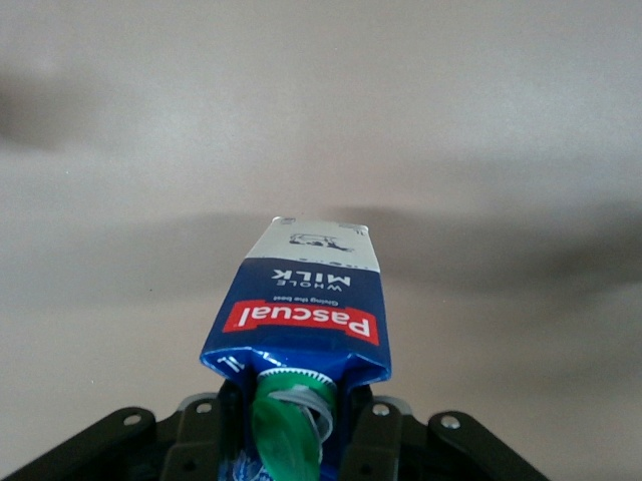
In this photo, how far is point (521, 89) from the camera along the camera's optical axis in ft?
1.349

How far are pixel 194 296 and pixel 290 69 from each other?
0.280 m

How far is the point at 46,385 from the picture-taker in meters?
0.494

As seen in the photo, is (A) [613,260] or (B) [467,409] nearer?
(A) [613,260]

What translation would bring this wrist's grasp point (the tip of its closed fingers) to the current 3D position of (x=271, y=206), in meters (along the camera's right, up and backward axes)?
(-0.049, 0.105, -0.276)

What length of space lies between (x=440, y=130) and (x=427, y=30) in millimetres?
102

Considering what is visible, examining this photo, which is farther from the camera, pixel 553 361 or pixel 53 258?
pixel 553 361

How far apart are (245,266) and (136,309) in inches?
13.85

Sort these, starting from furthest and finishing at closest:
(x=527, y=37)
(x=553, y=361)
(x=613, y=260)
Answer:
(x=553, y=361) > (x=613, y=260) > (x=527, y=37)

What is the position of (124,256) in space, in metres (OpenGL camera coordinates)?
(-0.234, -0.013, -0.454)

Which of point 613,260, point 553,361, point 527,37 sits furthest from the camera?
point 553,361

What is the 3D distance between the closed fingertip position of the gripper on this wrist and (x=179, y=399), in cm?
40.2

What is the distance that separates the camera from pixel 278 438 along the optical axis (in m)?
0.120

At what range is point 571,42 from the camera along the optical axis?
401 mm

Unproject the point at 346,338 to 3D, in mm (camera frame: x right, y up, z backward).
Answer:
(8, -32, -134)

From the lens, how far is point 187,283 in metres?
0.462

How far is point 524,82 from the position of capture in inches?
16.12

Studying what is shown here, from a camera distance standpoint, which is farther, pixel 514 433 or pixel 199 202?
pixel 514 433

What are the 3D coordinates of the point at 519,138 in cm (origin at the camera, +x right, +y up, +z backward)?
(21.3, 11.6, -42.3)

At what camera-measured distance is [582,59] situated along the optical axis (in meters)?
0.404

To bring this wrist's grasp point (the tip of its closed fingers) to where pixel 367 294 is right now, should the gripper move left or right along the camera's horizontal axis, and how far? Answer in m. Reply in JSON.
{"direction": "right", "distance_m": 0.029}

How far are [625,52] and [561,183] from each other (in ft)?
0.471

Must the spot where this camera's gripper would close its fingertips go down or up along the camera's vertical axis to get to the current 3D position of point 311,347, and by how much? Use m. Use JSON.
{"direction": "up", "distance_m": 0.029}

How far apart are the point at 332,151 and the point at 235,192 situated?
0.387 ft

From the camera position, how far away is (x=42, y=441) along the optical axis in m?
0.514

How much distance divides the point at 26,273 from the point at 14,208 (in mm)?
77

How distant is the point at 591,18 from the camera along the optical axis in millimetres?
396
